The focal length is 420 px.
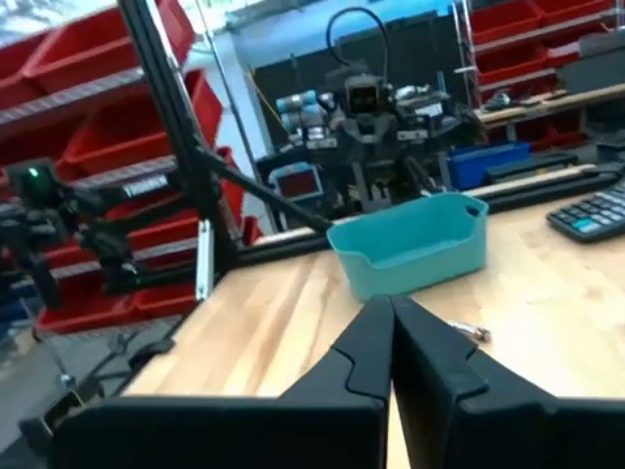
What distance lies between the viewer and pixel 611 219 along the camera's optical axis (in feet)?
1.673

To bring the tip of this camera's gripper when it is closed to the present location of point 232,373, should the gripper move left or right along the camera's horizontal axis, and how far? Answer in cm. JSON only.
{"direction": "left", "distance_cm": 10.9}

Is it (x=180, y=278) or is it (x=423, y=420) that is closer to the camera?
(x=423, y=420)

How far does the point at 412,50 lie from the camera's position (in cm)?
320.1

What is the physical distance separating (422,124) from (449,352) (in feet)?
1.842

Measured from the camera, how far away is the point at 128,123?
5.375 ft

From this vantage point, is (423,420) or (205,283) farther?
(205,283)

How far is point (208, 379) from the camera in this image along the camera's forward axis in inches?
19.06

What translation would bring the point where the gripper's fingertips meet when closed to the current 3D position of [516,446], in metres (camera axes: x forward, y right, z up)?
(-0.066, 0.000, -0.003)

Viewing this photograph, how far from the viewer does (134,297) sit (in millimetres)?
1666

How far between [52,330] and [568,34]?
10.214 feet

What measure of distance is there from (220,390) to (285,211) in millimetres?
376

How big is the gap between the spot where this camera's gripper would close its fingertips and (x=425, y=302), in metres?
0.409

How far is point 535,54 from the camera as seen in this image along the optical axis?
2.425 m

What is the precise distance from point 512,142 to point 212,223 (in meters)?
2.180

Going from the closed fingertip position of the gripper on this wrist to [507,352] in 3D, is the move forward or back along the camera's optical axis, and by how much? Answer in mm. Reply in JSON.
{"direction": "forward", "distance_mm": 261}

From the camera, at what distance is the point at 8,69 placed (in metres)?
1.676

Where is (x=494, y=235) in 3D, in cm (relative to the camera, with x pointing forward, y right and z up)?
(62.3, 27.9, -0.1)

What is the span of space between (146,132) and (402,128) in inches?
50.26

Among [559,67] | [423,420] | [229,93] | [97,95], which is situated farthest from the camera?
[559,67]

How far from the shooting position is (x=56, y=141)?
171.4cm

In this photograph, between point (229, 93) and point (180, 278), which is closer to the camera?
point (180, 278)

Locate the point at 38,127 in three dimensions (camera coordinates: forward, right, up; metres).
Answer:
(1.696, -1.035, 0.408)

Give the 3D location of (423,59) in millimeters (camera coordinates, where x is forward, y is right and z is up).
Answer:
(3195, 865, 1355)

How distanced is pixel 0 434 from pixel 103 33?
70.94 inches

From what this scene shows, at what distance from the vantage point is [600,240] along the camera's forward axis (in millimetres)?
505

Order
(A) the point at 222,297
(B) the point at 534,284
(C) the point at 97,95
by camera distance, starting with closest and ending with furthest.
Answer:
(B) the point at 534,284, (A) the point at 222,297, (C) the point at 97,95
